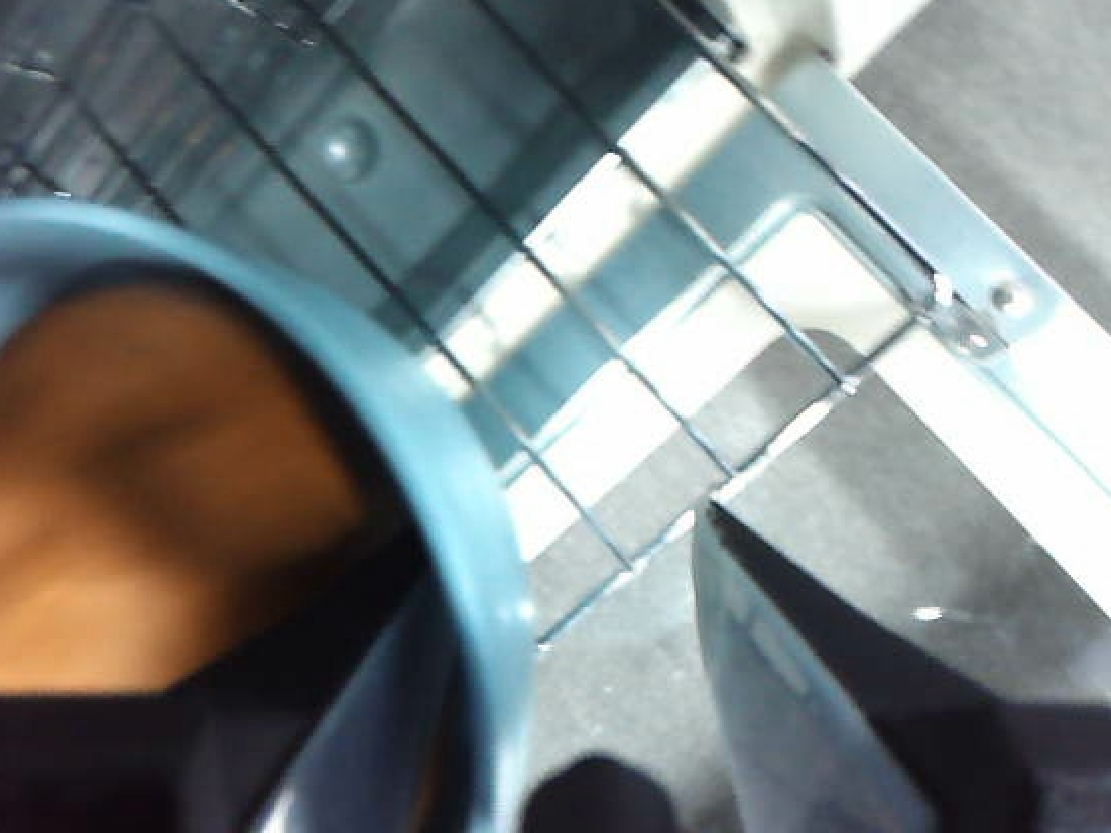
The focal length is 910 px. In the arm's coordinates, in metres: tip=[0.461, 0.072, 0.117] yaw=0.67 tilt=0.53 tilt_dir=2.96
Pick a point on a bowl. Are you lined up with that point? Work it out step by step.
Bowl: at (440, 472)
Spot straight below the gripper: (585, 521)
Gap right in the image: about -0.003 m
Gap up in the image: about 0.010 m
Image right, in the arm's axes = (cos(yaw), sin(yaw)) = (cos(0.67), sin(0.67)) = (0.784, 0.621)
Image up, in the arm's axes = (-sin(yaw), cos(yaw)) = (-0.621, 0.784)
Move = gap right * image right + gap up * image up = -0.003 * (0.784, 0.621) + 0.010 * (-0.621, 0.784) = (-0.009, 0.006) m
Target = tip + move = (0.461, 0.072) + (-0.009, 0.006) = (0.452, 0.078) m
Length of the move = sqrt((-0.009)^2 + 0.006^2) = 0.011 m
Lined up (within 0.02 m)? 0.011 < 0.02, so yes
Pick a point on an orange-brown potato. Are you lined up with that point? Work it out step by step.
Orange-brown potato: at (130, 493)
Spot straight below the gripper: (585, 521)
Gap right in the image: about -0.046 m
Gap up in the image: about 0.006 m
Image right, in the arm's axes = (cos(yaw), sin(yaw)) = (cos(0.67), sin(0.67)) = (0.784, 0.621)
Image up, in the arm's axes = (-sin(yaw), cos(yaw)) = (-0.621, 0.784)
Move = gap right * image right + gap up * image up = -0.046 * (0.784, 0.621) + 0.006 * (-0.621, 0.784) = (-0.040, -0.024) m
Target = tip + move = (0.461, 0.072) + (-0.040, -0.024) = (0.421, 0.048) m
Length of the move = sqrt((-0.040)^2 + (-0.024)^2) = 0.047 m
Lined up (within 0.02 m)? 0.047 >= 0.02, so no
